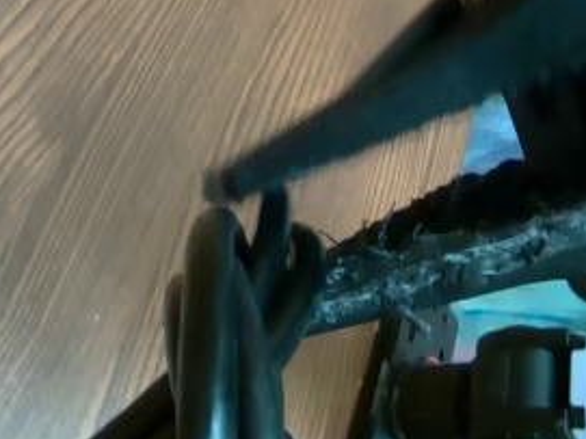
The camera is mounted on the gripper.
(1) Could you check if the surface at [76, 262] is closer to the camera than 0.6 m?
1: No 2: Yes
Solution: 2: Yes
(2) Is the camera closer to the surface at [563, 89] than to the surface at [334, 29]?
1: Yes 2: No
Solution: 1: Yes
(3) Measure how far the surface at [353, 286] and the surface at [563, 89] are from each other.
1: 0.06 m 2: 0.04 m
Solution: 1: 0.06 m
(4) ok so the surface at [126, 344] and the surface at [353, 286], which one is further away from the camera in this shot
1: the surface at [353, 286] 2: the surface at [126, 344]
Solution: 2: the surface at [126, 344]
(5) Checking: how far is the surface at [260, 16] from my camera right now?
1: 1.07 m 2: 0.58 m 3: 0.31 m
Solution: 2: 0.58 m
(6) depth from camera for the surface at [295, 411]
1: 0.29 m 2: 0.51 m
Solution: 2: 0.51 m
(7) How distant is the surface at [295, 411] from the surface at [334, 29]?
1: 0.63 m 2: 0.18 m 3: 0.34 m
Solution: 3: 0.34 m
